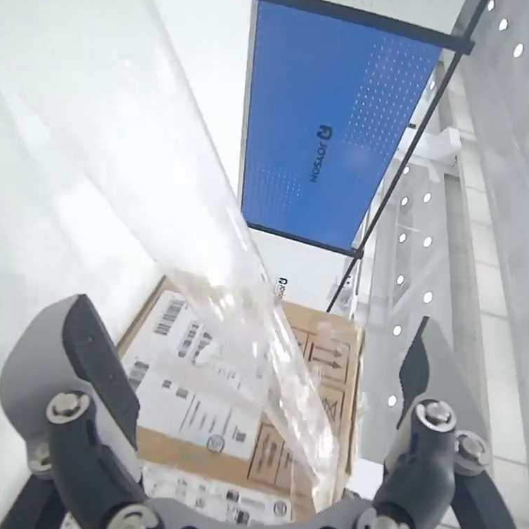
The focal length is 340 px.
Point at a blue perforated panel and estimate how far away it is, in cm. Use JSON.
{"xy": [331, 147], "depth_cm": 204.8}
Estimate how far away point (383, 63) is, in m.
1.630
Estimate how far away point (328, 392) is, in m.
0.223
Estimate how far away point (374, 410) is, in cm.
658.6
